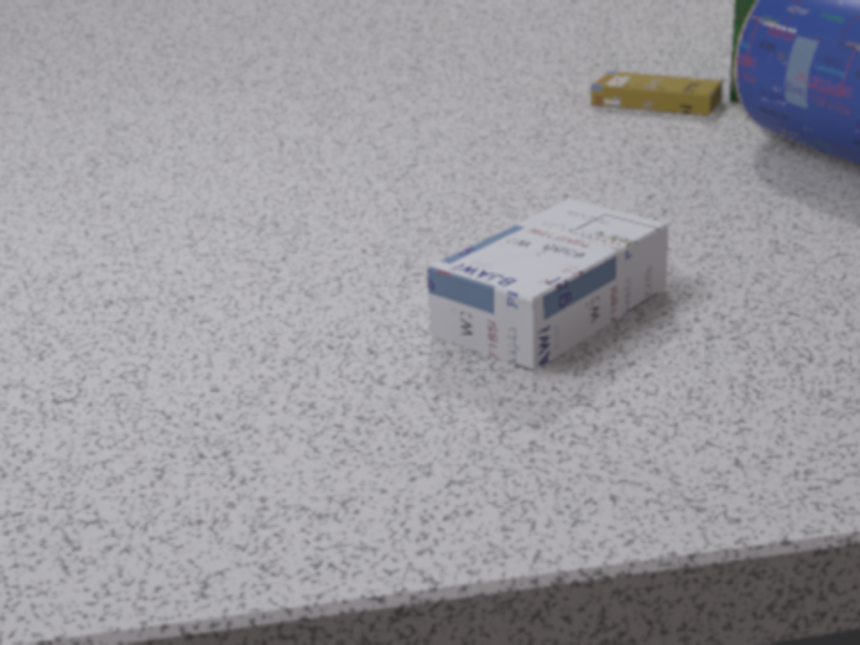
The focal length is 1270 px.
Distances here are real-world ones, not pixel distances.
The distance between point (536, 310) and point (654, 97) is 27.0 centimetres.
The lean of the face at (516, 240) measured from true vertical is 90°.
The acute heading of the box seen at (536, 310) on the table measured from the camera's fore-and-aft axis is 43°.
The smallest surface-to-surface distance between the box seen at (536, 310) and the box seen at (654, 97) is 18.7 centimetres.
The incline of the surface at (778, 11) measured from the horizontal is 49°.
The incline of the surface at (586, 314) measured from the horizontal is 90°.
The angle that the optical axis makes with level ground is 26°.
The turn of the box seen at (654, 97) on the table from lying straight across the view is 25°.
